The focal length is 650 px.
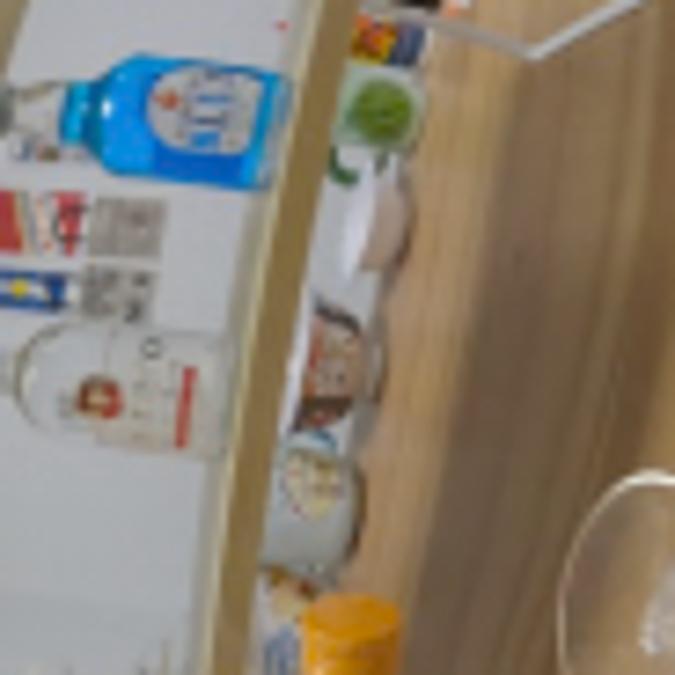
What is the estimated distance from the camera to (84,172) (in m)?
1.873

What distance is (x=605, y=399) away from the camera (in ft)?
0.873

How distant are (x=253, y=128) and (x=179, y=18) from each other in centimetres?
205.7

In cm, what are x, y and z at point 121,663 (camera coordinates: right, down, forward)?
(-63.8, 91.6, 160.2)

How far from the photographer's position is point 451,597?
0.373 meters

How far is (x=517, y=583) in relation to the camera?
30.4 cm

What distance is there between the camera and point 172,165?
17.9 cm

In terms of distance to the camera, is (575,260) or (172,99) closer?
(172,99)

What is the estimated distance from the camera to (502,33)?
1.482 feet

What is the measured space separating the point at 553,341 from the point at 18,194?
194.6 cm

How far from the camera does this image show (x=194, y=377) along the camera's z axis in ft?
0.586

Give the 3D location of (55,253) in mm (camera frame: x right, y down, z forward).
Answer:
(-873, -300, 1872)

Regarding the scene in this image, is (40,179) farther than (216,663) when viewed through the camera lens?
Yes

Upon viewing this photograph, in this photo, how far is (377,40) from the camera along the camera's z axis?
609 millimetres

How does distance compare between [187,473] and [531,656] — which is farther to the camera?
[187,473]

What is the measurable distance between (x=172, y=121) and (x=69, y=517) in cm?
204.3

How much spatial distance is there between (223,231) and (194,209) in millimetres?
116
